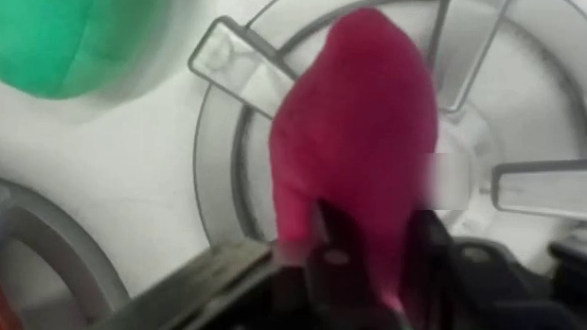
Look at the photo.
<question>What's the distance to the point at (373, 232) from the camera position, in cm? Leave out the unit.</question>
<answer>14.3</answer>
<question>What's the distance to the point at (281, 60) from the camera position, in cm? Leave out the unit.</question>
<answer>19.6</answer>
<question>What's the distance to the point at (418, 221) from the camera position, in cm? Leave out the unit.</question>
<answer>14.3</answer>
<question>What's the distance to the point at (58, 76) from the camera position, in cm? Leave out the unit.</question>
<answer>18.7</answer>
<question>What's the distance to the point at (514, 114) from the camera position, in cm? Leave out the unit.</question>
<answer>20.3</answer>
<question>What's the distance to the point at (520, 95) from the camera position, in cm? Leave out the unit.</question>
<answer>20.2</answer>
